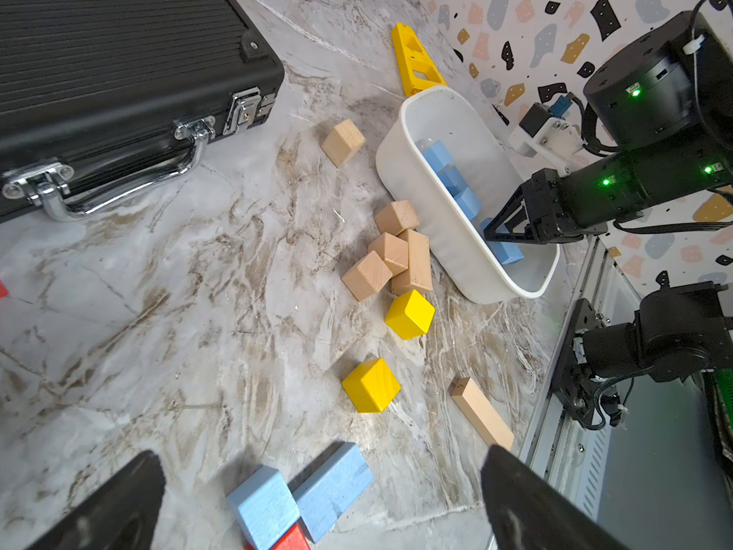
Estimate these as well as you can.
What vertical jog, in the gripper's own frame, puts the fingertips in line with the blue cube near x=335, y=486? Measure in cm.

You'd move 14 centimeters down.

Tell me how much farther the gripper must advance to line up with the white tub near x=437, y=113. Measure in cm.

The white tub near x=437, y=113 is 40 centimeters ahead.

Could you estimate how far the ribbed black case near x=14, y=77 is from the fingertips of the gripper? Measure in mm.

Roughly 234 millimeters.

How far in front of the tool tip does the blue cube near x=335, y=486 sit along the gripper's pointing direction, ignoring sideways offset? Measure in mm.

That'd be 80 millimeters.

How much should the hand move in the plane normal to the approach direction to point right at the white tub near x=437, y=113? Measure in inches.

Go 6 inches right and 3 inches up.

